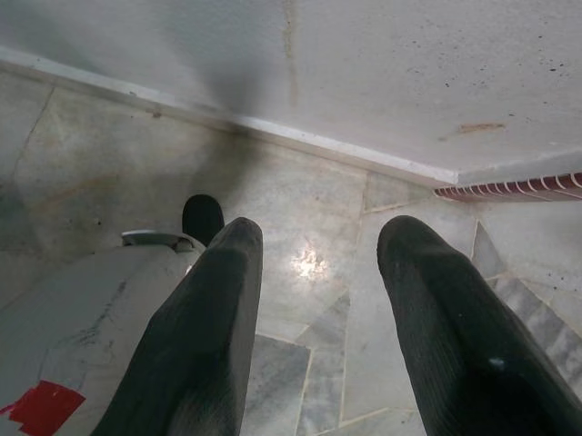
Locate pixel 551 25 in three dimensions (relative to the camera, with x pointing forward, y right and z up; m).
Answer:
(0.207, 0.147, 0.107)

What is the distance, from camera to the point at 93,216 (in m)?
0.626

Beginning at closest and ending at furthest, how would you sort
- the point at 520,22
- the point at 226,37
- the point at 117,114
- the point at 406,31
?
the point at 520,22, the point at 406,31, the point at 226,37, the point at 117,114

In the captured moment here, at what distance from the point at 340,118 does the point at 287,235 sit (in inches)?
9.33

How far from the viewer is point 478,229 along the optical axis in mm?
647

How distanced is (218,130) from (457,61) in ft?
1.436

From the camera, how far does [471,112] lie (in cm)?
34.2

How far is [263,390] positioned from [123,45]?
554 mm

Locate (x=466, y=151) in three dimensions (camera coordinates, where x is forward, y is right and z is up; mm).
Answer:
(456, 218, 80)

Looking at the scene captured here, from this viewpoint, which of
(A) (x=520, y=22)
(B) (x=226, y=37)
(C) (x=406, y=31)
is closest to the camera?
(A) (x=520, y=22)

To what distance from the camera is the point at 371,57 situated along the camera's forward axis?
29.4 centimetres

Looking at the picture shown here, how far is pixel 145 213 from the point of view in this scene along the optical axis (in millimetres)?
626

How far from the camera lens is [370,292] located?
0.639 m

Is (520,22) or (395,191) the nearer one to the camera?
(520,22)

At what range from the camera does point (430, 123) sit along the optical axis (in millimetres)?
395

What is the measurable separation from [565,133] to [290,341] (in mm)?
486

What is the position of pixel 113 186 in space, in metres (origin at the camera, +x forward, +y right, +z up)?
(0.624, -0.299, 0.050)

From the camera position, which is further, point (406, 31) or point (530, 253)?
point (530, 253)

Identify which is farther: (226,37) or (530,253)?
(530,253)

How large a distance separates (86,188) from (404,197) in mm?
541

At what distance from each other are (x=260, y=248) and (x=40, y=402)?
0.092m

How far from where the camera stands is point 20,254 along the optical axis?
62.6 cm

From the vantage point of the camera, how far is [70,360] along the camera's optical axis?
13.1 centimetres
